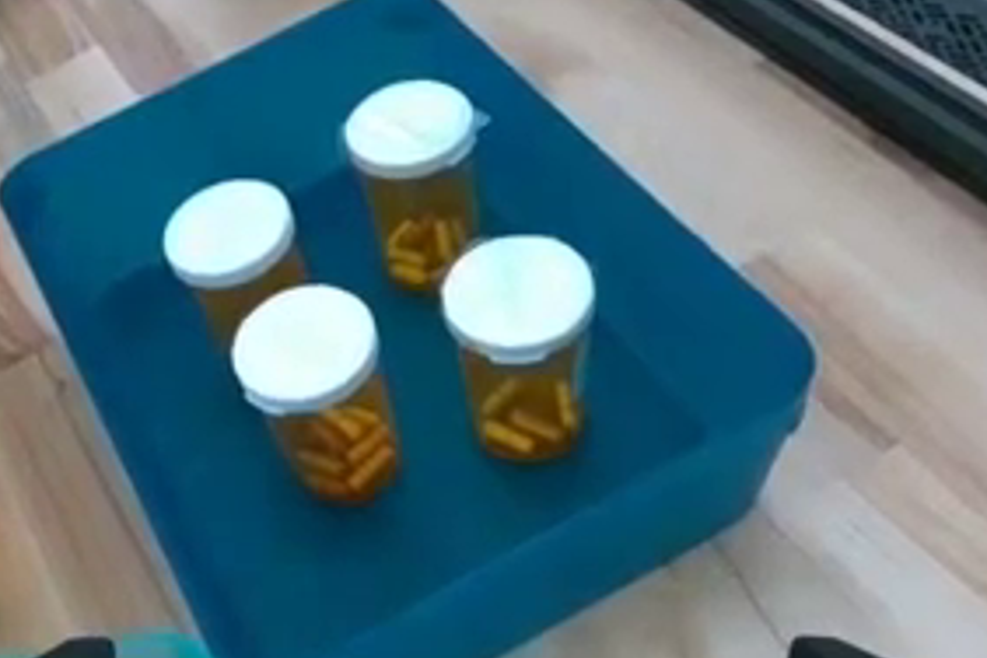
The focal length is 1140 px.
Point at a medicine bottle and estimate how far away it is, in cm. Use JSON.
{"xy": [306, 344], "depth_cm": 35.1}
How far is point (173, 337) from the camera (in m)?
0.466
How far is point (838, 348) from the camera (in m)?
0.394
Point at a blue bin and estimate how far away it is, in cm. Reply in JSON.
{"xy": [355, 593], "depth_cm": 37.9}
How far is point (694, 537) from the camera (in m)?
0.350
